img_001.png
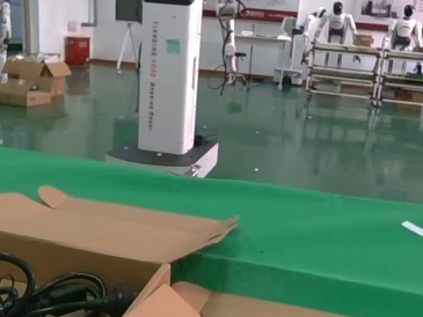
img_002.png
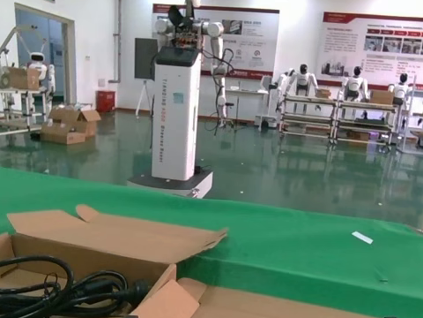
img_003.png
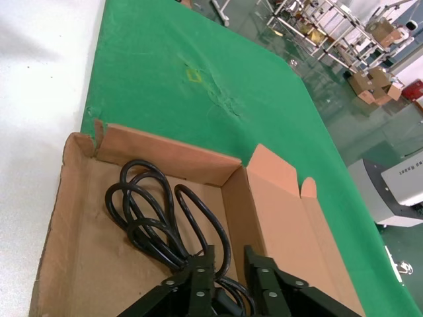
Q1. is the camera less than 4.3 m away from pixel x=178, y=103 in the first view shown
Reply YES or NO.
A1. YES

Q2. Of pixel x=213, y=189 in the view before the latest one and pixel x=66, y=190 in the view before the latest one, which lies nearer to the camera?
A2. pixel x=66, y=190 in the view before the latest one

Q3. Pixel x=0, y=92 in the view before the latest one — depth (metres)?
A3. ~4.84 m

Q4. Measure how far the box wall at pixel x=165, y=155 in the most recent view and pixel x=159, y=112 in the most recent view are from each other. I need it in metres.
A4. ~0.11 m

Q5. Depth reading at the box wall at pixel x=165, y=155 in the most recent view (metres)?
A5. ~0.30 m

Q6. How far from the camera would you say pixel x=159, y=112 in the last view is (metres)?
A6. ~0.39 m

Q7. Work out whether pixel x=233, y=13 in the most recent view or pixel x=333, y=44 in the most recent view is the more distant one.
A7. pixel x=333, y=44 in the most recent view

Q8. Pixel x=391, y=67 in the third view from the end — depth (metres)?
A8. ~5.69 m

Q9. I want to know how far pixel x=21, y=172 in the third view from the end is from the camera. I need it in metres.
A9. ~0.81 m

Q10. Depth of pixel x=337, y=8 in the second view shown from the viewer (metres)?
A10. ~6.11 m

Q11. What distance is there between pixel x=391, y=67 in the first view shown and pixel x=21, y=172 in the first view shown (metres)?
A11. ~5.69 m

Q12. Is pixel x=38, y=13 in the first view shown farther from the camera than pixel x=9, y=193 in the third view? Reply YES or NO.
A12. YES

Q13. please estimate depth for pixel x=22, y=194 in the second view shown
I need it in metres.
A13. ~0.79 m

